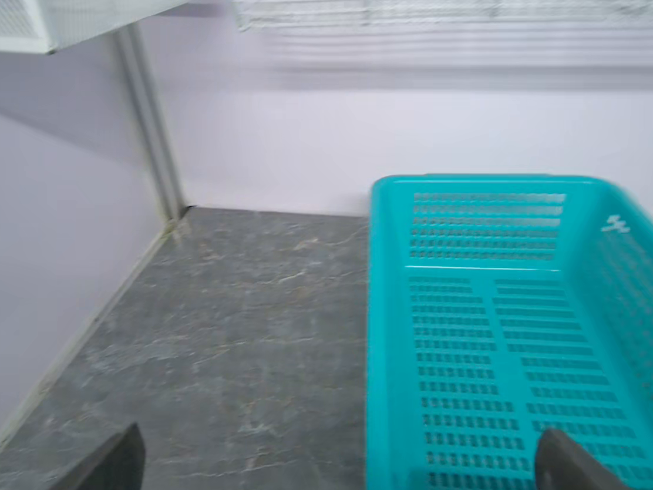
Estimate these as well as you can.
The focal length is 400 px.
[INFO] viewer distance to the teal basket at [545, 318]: 420 mm
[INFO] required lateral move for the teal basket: right
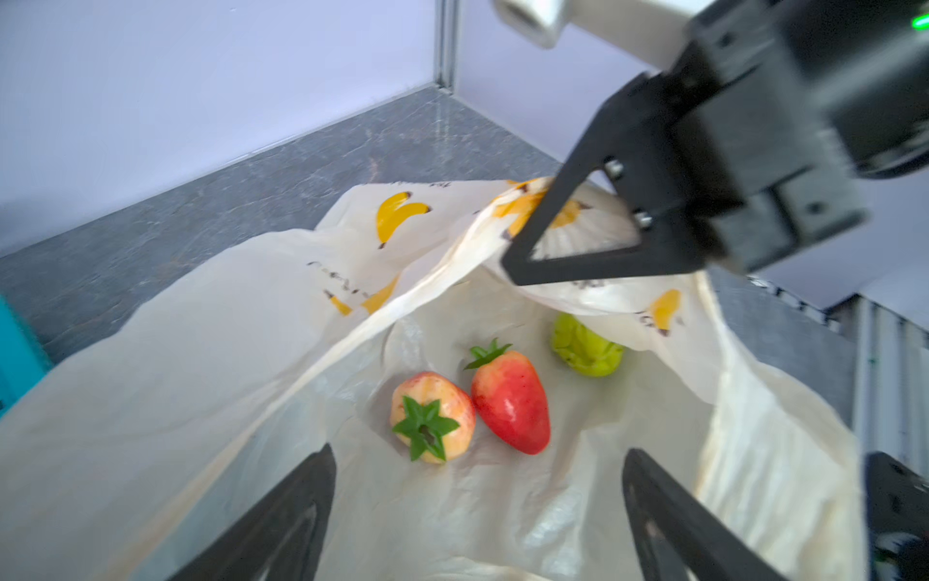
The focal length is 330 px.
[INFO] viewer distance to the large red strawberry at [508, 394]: 254 mm
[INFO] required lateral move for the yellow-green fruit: right
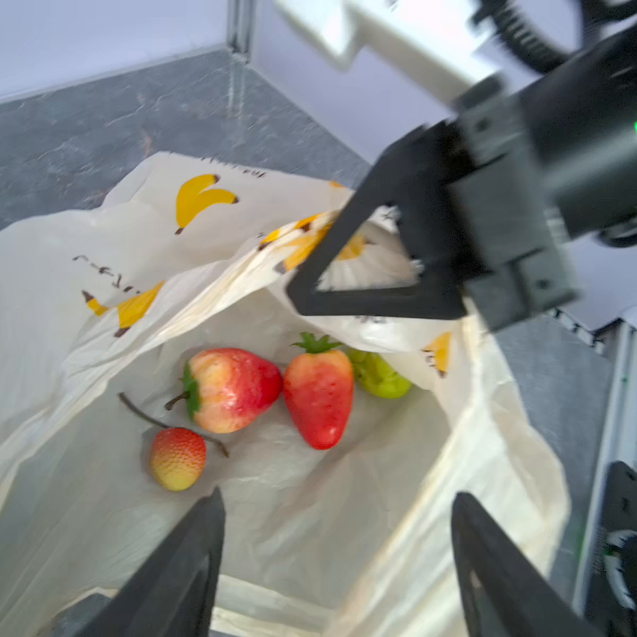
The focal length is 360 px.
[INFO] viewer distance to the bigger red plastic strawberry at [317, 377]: 282 mm
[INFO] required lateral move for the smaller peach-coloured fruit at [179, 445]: left
